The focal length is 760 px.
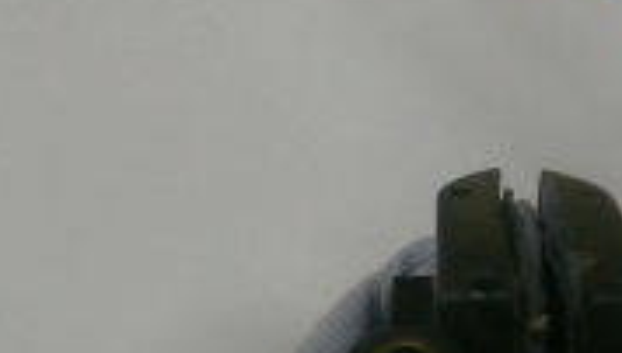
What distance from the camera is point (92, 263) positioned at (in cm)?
22.6

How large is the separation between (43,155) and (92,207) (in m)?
0.03

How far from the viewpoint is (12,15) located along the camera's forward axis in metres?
0.28

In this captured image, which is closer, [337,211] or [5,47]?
[337,211]

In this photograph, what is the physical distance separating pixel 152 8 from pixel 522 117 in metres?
0.13

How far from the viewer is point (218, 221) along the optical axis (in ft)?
0.73

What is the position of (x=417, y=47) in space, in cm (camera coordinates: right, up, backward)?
(3.4, 4.1, -23.8)

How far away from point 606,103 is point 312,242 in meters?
0.10

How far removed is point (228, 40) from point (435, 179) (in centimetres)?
8.6

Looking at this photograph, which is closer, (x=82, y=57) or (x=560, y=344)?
(x=560, y=344)

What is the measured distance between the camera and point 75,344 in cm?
21.5

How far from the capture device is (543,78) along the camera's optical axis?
0.732 ft

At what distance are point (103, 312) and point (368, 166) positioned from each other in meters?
0.08

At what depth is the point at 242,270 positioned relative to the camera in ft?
0.70

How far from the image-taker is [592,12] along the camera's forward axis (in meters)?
0.23

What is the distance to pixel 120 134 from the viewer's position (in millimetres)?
245

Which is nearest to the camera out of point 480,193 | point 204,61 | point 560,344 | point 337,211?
point 560,344

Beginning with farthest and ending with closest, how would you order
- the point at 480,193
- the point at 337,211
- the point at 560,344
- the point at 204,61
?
the point at 204,61
the point at 337,211
the point at 480,193
the point at 560,344

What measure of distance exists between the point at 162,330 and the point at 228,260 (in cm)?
2.5

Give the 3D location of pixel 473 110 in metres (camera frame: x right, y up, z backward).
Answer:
(0.049, 0.020, -0.223)

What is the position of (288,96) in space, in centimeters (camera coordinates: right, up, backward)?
(-0.6, 2.5, -23.9)

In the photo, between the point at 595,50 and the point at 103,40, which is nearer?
the point at 595,50

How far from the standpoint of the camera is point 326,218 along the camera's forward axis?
0.708ft
